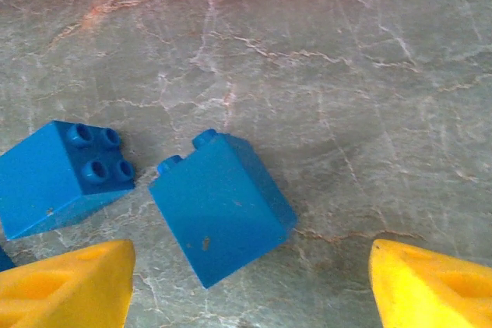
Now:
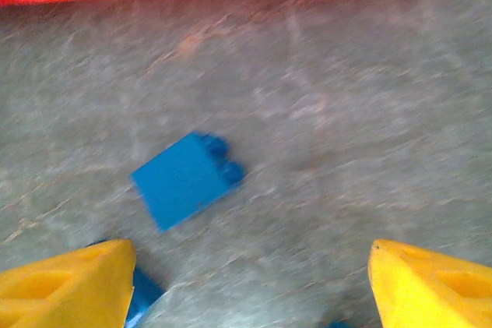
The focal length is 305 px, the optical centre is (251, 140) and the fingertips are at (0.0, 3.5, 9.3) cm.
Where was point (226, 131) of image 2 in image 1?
[124, 123]
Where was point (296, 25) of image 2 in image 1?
out of view
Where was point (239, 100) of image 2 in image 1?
[141, 86]
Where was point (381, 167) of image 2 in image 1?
[295, 182]
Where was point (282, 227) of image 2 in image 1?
[175, 242]
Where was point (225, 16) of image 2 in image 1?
out of view
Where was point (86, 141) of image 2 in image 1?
out of view
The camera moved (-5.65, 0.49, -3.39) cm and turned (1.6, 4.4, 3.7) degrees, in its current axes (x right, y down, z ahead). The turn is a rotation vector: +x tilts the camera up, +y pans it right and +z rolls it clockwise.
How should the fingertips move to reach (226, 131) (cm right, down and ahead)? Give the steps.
In image 1: (124, 123)
Lens distortion: small
Without the rotation = (124, 123) rotated by (-1.6, -4.4, -3.7) degrees = (95, 140)
Parallax in x = 95 - 226 = -131 px
Pixels from centre = 95 - 251 = -156 px
Depth = (focal length × move right - pixels from centre × move ahead) / parallax = (305 × (-5.65) - (-156) × (-3.39)) / (-131) = (-1723.25 - 528.84) / (-131) = -2252.09 / (-131) = 17.2 cm
Right of the camera = (x - centre x) × depth / focal length = (226 - 251) × 17.2 / 305 = -1.4 cm
Down from the camera = (y - centre y) × depth / focal length = (131 - 140) × 17.2 / 305 = -0.5 cm
From the fingertips = (right, down, depth) - fingertips = (-1.4, -0.5, 17.2) - (0.0, 3.5, 9.3) = (-1.4, -4.0, 7.9) cm
Between the fingers? no
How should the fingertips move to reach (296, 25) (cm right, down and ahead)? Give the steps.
In image 1: out of view, so can't triangulate
Depth by eye ≈ 16.9 cm
Right of the camera = (x - centre x) × depth / focal length = (296 - 251) × 16.9 / 305 = 2.5 cm
Down from the camera = (y - centre y) × depth / focal length = (25 - 140) × 16.9 / 305 = -6.4 cm
From the fingertips = (right, down, depth) - fingertips = (2.5, -6.4, 16.9) - (0.0, 3.5, 9.3) = (2.5, -9.9, 7.6) cm
Between the fingers? no
